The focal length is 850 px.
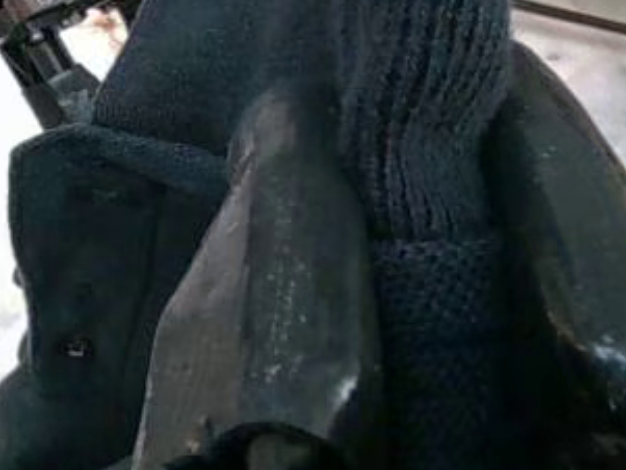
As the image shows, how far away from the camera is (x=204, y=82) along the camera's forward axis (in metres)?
0.129

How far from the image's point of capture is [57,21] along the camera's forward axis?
279 mm

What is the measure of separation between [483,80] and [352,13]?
0.012m

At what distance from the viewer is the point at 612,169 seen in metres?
0.069

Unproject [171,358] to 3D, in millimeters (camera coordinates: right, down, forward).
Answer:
(-11, 9, 63)

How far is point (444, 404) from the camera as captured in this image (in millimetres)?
68

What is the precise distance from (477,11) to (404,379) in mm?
30

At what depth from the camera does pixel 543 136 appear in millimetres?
69

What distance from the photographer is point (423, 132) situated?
0.068 meters

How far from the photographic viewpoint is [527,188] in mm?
66

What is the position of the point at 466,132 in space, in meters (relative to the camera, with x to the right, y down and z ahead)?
(0.013, -0.009, 0.070)

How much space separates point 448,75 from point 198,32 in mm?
70

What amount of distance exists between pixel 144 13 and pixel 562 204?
0.088 metres

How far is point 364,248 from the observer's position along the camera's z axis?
65 millimetres

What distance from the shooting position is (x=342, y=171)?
6.9 centimetres

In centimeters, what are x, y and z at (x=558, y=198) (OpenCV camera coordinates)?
(1.9, -0.3, 6.4)
